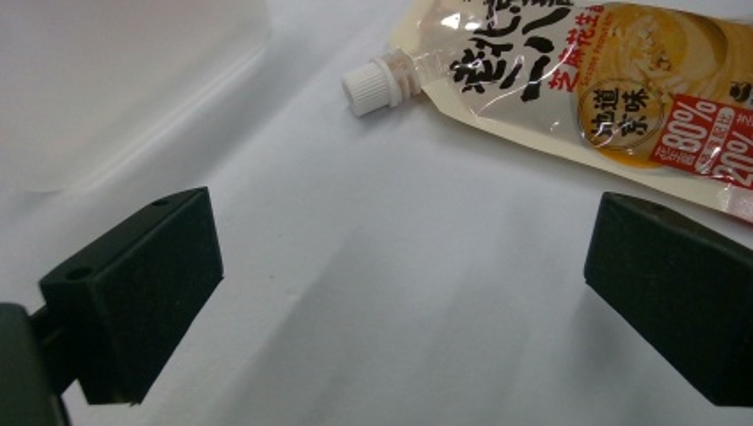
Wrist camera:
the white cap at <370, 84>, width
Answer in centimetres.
about 1.7 cm
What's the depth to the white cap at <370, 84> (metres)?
about 0.146 m
